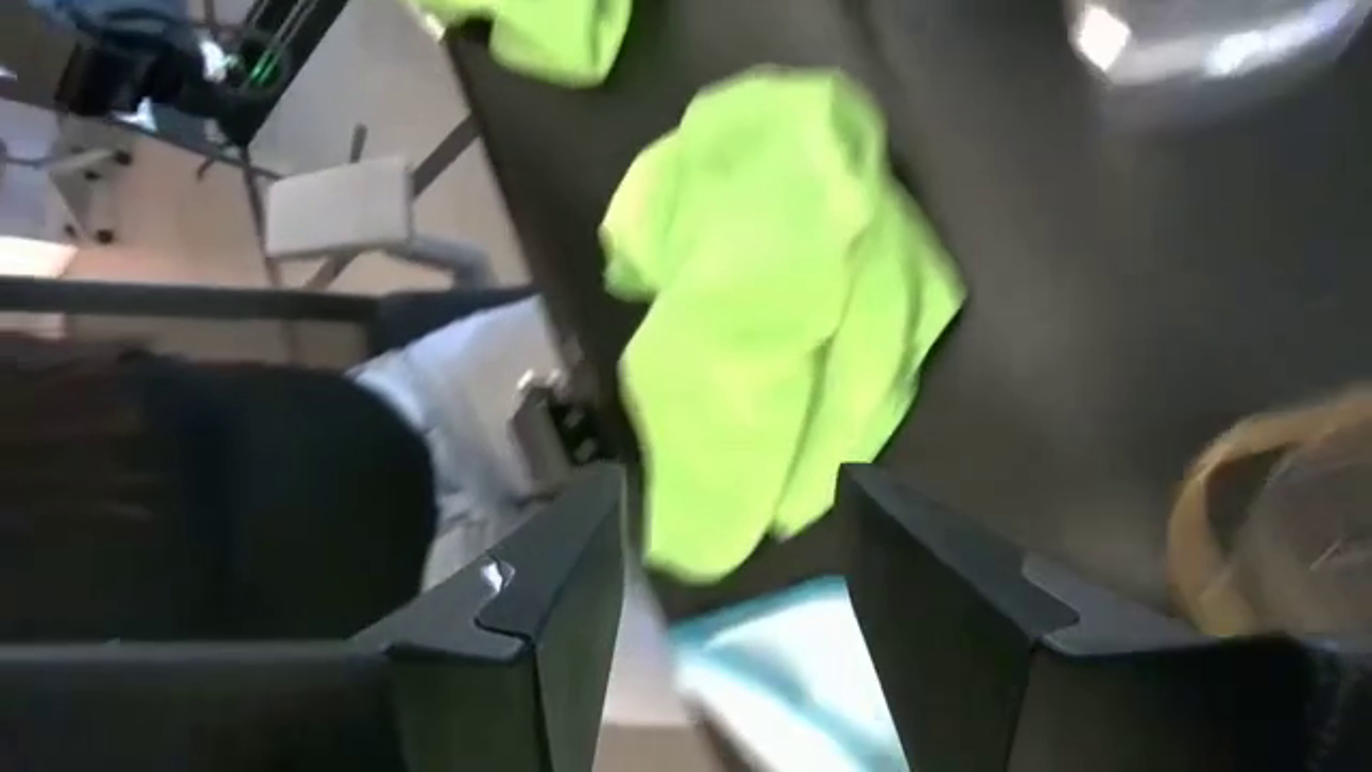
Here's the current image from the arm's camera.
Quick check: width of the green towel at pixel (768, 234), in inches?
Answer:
roughly 5.6 inches
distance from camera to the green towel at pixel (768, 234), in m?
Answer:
roughly 0.256 metres
